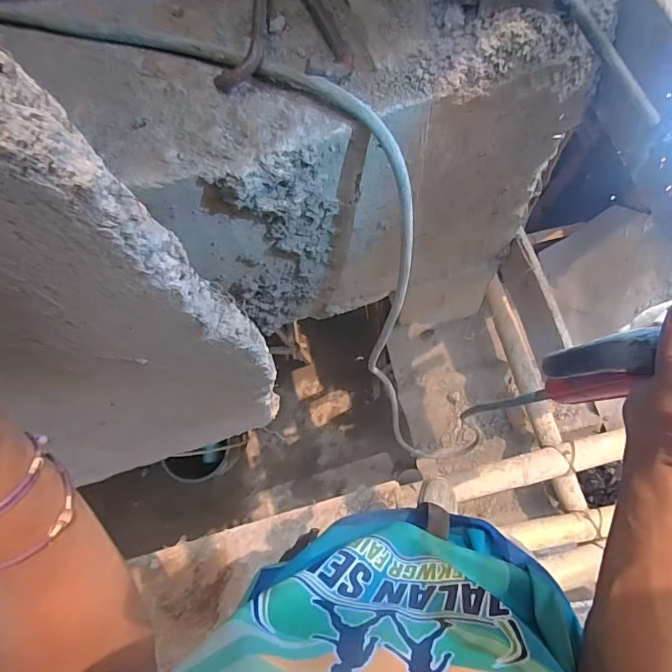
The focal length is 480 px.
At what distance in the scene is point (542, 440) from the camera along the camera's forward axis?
1.453 meters

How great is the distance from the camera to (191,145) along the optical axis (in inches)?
13.78

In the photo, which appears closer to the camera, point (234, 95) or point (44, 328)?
point (44, 328)

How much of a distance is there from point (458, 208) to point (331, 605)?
40.7 cm

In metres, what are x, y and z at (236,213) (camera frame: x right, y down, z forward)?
(-0.081, -0.102, 0.398)

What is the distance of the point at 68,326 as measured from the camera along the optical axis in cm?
25.0

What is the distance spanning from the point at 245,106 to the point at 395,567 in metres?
0.372

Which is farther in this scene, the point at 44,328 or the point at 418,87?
the point at 418,87

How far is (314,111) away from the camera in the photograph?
34.6 centimetres

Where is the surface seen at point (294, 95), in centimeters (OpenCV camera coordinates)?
(-3.0, -17.8, 35.2)

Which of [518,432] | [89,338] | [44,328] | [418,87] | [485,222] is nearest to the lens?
[44,328]

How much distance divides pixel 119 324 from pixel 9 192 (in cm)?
11.5

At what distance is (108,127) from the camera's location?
359 mm

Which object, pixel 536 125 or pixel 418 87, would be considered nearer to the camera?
pixel 418 87

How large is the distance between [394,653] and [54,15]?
0.514m

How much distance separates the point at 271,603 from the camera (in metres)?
0.311

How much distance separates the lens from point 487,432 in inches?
66.96

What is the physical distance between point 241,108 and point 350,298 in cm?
37.2

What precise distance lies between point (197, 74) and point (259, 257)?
169mm

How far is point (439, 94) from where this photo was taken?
13.33 inches

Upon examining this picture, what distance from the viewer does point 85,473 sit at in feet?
1.939

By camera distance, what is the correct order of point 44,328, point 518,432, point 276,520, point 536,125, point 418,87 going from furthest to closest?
1. point 518,432
2. point 276,520
3. point 536,125
4. point 418,87
5. point 44,328

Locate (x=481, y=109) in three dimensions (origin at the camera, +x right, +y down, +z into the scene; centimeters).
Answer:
(11.7, -18.1, 36.9)
